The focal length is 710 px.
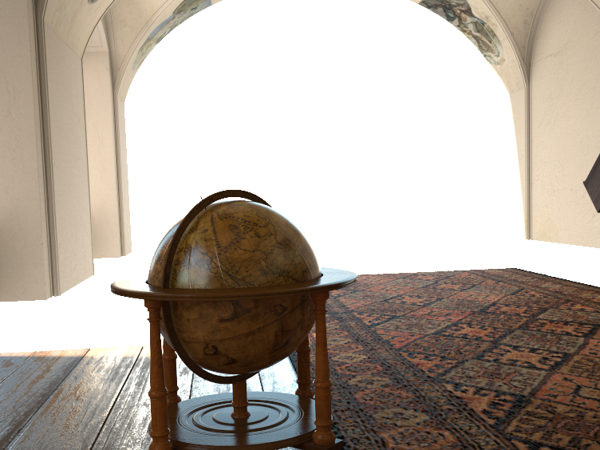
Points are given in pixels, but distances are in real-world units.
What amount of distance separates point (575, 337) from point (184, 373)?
3548 mm

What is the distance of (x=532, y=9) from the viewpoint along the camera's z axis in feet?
61.7

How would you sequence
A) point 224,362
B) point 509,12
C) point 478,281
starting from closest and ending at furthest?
1. point 224,362
2. point 478,281
3. point 509,12

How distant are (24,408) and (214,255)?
7.91ft

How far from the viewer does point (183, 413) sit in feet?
12.4

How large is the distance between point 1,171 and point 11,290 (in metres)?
1.75

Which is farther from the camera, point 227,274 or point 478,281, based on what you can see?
point 478,281

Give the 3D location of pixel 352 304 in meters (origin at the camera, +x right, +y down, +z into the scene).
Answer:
(0.66, 1.00, 8.89)

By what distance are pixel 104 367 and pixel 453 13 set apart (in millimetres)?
17120

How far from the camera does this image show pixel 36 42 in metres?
10.5

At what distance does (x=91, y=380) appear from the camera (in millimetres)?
5525

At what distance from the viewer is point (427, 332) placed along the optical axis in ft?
22.8

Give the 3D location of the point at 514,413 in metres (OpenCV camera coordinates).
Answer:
(1.31, 1.16, 4.32)

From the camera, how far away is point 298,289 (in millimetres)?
3163

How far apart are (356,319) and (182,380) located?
2.83 metres

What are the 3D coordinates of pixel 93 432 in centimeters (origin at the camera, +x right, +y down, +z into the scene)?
(-126, 127, 423)

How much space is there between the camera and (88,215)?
13701 mm

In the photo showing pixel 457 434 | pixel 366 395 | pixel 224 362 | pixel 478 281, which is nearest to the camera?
pixel 224 362

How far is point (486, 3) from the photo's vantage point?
18.6 meters

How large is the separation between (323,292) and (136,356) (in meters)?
3.54

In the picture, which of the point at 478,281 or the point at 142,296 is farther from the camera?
the point at 478,281

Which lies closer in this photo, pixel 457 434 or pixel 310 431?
pixel 310 431

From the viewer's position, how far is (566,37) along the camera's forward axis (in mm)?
17673
